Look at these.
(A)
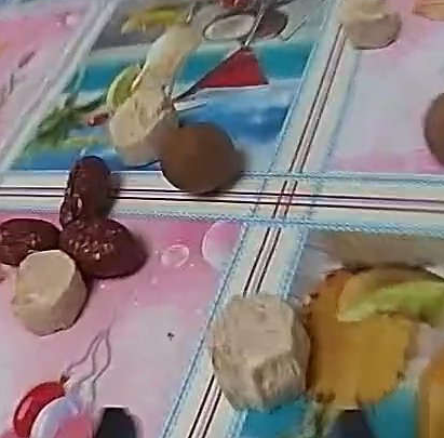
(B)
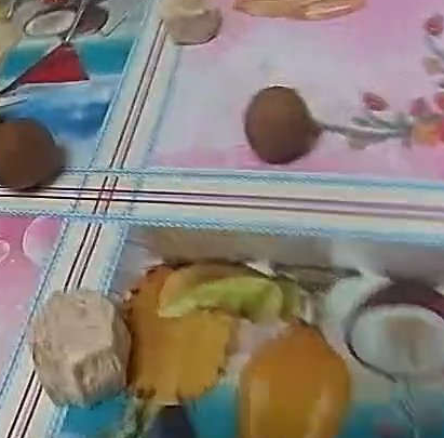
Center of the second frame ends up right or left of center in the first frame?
right
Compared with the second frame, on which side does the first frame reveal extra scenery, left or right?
left
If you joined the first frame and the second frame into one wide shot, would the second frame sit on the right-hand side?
yes
